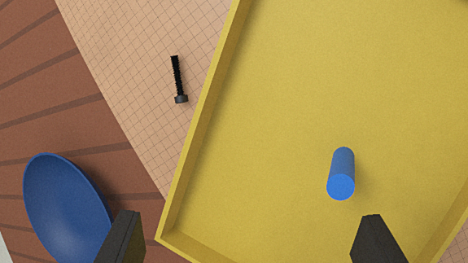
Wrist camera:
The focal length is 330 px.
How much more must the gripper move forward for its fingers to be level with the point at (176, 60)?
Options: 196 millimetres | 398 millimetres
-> 196 millimetres
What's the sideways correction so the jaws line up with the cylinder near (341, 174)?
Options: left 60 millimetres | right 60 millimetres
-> right 60 millimetres
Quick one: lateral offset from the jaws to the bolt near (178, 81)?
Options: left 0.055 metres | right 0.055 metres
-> left 0.055 metres
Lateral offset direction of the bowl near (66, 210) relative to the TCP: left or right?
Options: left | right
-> left
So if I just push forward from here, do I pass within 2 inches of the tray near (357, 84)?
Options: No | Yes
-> No
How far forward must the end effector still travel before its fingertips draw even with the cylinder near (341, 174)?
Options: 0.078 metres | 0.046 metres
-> 0.078 metres
